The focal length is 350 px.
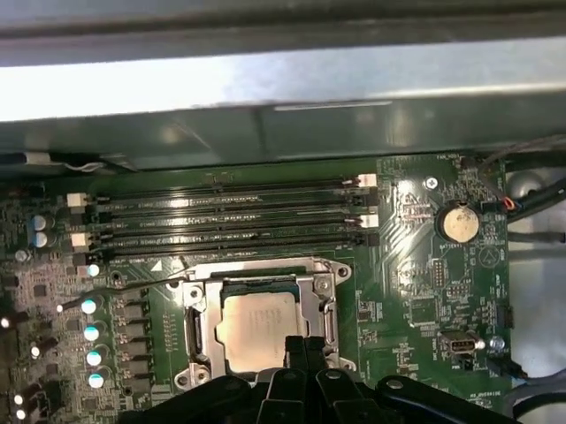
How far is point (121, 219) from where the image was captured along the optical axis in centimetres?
19.0

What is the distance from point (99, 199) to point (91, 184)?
13mm

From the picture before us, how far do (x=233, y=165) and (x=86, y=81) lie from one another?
0.475 ft

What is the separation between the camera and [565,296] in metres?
0.21

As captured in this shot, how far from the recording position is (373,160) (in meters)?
0.19

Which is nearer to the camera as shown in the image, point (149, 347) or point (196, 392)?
point (196, 392)

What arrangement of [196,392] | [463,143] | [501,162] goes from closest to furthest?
[196,392] < [463,143] < [501,162]

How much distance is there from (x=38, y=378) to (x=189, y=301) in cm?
9.7

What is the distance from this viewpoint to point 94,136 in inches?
4.79

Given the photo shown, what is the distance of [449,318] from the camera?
0.656ft

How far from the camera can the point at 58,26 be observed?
4.3cm

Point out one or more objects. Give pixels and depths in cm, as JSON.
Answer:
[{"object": "circuit board", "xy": [407, 266], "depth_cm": 19.8}]

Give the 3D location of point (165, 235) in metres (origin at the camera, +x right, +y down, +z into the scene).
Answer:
(-0.063, 0.011, 0.192)

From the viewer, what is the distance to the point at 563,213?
216 mm

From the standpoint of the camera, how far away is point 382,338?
19.9 cm

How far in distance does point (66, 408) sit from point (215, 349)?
9.3 centimetres

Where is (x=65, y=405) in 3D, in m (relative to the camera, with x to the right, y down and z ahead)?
(-0.122, 0.107, 0.196)
